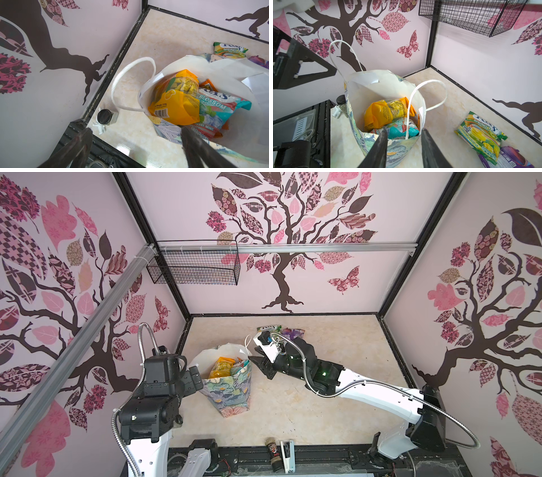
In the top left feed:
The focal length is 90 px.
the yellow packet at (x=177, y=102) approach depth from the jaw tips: 10.8 cm.
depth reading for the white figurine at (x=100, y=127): 35.8 cm.
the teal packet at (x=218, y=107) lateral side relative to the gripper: Right.
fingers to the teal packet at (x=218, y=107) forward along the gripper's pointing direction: 10.1 cm.
